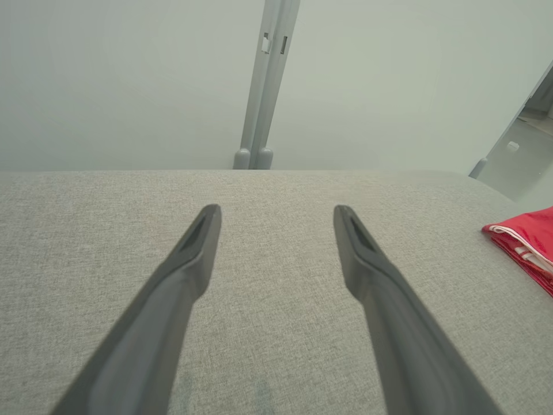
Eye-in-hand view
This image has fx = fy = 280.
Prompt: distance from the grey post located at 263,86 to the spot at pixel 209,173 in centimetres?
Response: 33.9 cm

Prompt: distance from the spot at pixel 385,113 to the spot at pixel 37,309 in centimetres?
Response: 84.4 cm

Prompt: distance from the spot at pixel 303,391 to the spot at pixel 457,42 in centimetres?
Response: 90.4 cm

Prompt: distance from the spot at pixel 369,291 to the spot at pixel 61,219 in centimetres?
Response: 26.3 cm

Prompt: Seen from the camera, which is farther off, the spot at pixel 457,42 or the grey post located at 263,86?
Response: the spot at pixel 457,42

